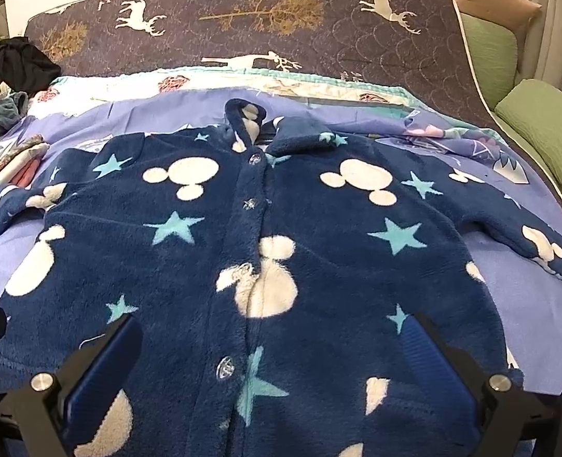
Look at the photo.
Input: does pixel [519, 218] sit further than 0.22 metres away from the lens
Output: yes
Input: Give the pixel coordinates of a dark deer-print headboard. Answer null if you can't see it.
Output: [270, 25]
